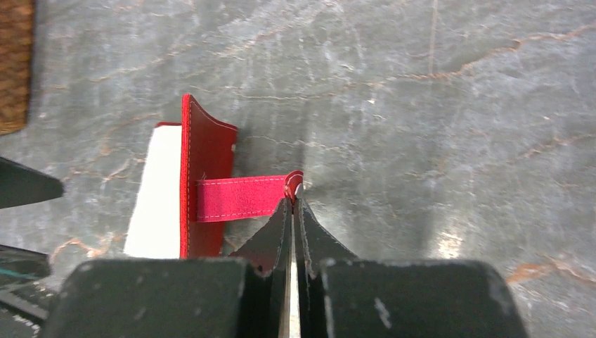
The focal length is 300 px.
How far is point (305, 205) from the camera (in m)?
0.132
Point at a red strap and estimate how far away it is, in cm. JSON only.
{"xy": [240, 199], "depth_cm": 15.8}
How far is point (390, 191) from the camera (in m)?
0.182
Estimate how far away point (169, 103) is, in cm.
25.2
